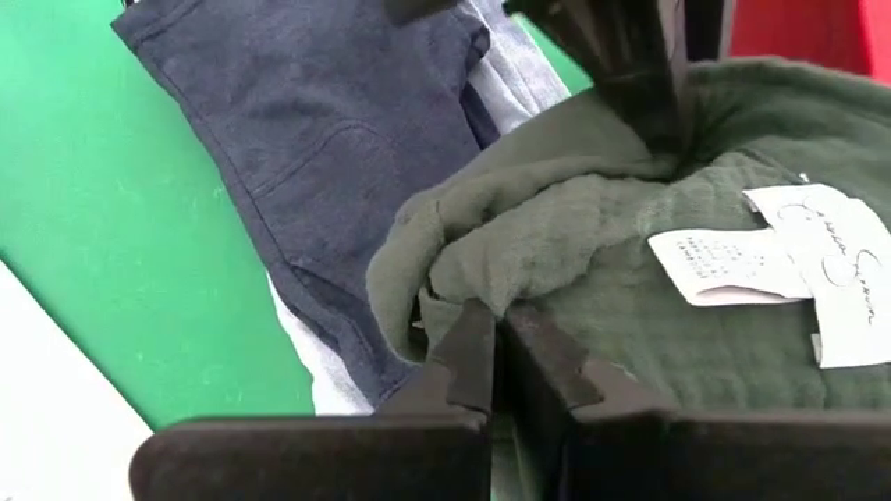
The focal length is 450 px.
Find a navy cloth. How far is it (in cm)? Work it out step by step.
Pixel: (338, 117)
Edge pixels: (241, 213), (466, 73)
Size in the image = √((466 - 241)² + (213 - 73)²) = 265 px
Actual size ≈ 16.4 cm
Distance = focal length · actual size / size in the image = 450 · 16.4 / 265 = 27.8 cm
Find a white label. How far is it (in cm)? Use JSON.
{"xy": [728, 266], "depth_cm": 10.8}
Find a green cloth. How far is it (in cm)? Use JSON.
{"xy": [531, 230], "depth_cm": 11.1}
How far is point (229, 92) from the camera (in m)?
0.278
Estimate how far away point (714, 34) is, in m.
0.162
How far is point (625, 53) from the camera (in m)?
0.144
